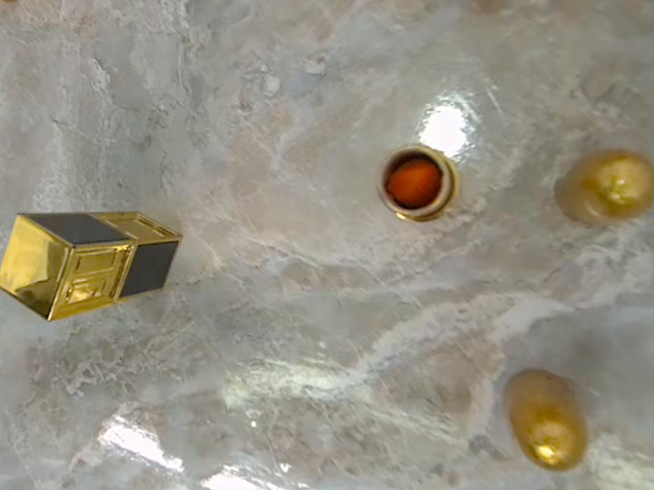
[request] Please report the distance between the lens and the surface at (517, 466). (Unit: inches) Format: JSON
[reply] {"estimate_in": 8.5}
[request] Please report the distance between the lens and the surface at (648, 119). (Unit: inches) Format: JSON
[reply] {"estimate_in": 8.1}
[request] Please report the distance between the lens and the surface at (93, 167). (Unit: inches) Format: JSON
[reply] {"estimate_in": 9.5}
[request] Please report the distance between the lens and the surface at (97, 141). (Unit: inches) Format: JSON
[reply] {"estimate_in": 9.5}
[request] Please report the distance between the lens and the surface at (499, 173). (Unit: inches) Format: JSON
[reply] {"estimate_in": 8.4}
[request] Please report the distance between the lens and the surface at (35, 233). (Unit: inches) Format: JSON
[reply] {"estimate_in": 6.5}
